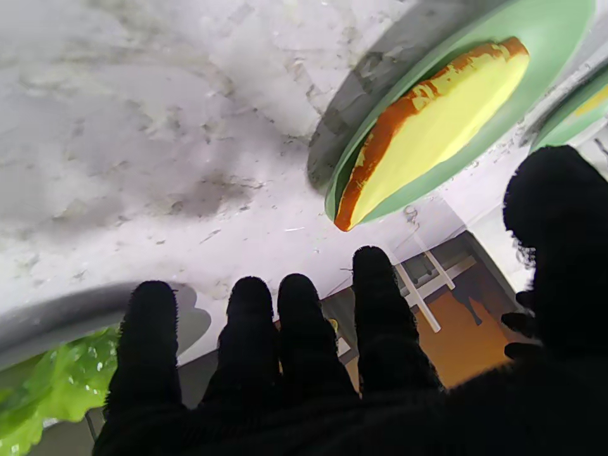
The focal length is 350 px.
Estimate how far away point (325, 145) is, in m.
0.192
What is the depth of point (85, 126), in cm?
10.5
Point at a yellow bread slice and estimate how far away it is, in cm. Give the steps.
Position in the image: (408, 151)
Opposite edges: (344, 189), (526, 50)
Size in pixels = √((526 - 344)² + (189 - 50)²) = 229 px
Real size ≈ 12.4 cm
Depth = focal length × real size / size in pixels = 350 × 12.4 / 229 = 19.0 cm
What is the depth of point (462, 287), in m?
0.926
